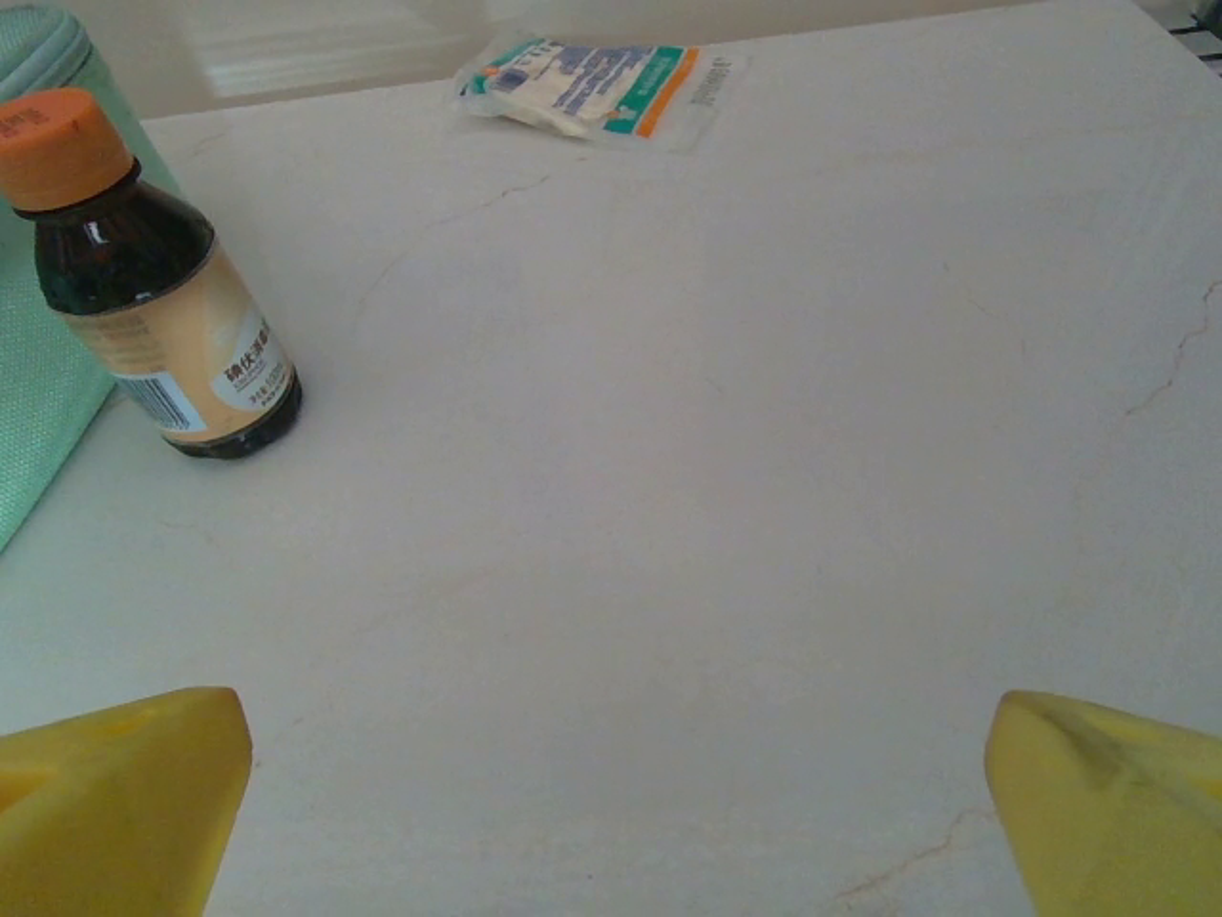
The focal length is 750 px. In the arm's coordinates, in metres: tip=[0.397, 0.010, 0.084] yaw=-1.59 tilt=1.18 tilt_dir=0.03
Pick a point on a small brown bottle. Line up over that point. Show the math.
Small brown bottle: at (151, 287)
Where the gripper would land: (654, 859)
Error right in the image ≈ -0.118 m
Error up in the image ≈ 0.116 m
Image right, in the arm's axes = (cos(yaw), sin(yaw)) = (cos(-1.59), sin(-1.59)) = (-0.019, -1.000)
Image up, in the arm's axes = (-sin(yaw), cos(yaw)) = (1.000, -0.019)
Move = error right × image right + error up × image up = -0.118 × (-0.019, -1.000) + 0.116 × (1.000, -0.019) = (0.118, 0.116) m
Goal = tip + move = (0.397, 0.010) + (0.118, 0.116) = (0.515, 0.126) m
Length of the move = √(0.118² + 0.116²) = 0.165 m
Lined up before moving (within 0.02 m)? 0.165 ≥ 0.02, so no
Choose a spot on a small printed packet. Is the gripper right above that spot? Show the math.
Small printed packet: at (590, 81)
Where the gripper would land: (654, 859)
Error right in the image ≈ -0.019 m
Error up in the image ≈ 0.327 m
Image right, in the arm's axes = (cos(yaw), sin(yaw)) = (cos(-1.59), sin(-1.59)) = (-0.019, -1.000)
Image up, in the arm's axes = (-sin(yaw), cos(yaw)) = (1.000, -0.019)
Move = error right × image right + error up × image up = -0.019 × (-0.019, -1.000) + 0.327 × (1.000, -0.019) = (0.327, 0.013) m
Goal = tip + move = (0.397, 0.010) + (0.327, 0.013) = (0.724, 0.023) m
Length of the move = √(0.327² + 0.013²) = 0.327 m
Lined up (within 0.02 m)? 0.327 ≥ 0.02, so no
